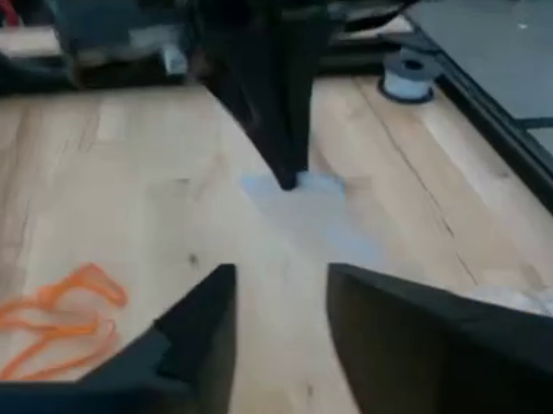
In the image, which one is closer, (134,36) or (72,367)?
(134,36)

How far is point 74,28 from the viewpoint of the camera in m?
0.179

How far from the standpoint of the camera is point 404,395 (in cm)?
6.5

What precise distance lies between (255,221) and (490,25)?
264.2 centimetres

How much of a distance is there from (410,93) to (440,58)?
7.9cm

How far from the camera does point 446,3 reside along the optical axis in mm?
2791

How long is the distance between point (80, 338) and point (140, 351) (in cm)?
28.4

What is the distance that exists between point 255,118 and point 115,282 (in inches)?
7.77

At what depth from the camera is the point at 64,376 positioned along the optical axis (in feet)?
0.968

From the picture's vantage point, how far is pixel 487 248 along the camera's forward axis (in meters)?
0.408

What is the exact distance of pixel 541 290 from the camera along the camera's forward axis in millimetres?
379

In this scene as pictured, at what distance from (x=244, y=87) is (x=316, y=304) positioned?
0.628 feet

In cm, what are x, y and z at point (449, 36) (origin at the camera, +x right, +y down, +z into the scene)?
(86.2, -86.3, 246.8)

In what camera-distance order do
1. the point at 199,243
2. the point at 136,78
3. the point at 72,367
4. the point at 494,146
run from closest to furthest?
1. the point at 72,367
2. the point at 199,243
3. the point at 494,146
4. the point at 136,78

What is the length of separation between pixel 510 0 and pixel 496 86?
1100 mm

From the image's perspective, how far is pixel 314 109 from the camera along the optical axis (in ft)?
1.792

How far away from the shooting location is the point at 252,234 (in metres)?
0.398

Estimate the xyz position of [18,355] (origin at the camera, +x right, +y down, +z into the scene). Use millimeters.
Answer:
(-171, 98, 302)

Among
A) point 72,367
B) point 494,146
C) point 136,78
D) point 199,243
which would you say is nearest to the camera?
point 72,367

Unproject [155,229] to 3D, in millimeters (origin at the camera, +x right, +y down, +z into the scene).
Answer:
(-102, 18, 394)

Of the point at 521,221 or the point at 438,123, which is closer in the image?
the point at 521,221

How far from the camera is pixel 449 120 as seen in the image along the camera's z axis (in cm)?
54.8
